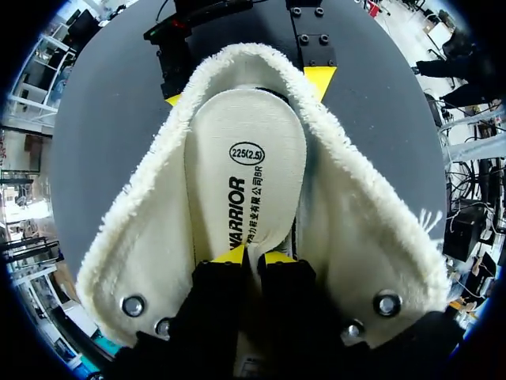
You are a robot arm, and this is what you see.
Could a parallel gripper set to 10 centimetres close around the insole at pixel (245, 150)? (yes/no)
yes
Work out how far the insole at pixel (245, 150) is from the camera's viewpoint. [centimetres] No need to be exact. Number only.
8
